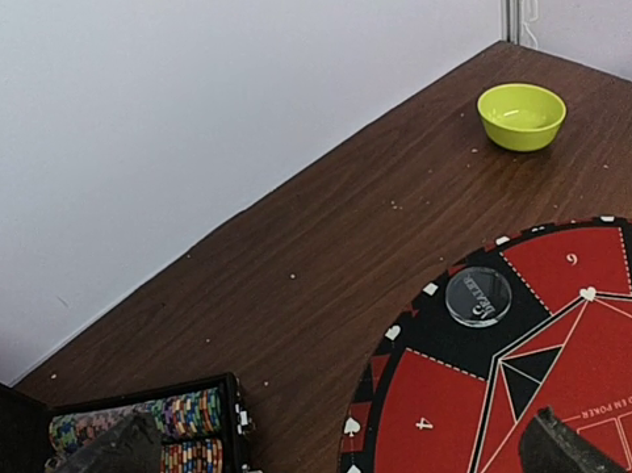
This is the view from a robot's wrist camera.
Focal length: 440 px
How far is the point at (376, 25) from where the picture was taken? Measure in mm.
565
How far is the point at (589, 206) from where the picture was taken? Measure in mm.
427
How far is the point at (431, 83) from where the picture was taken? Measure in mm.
673
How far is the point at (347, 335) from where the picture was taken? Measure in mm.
402
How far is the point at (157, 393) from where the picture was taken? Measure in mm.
362
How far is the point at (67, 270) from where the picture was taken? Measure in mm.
454
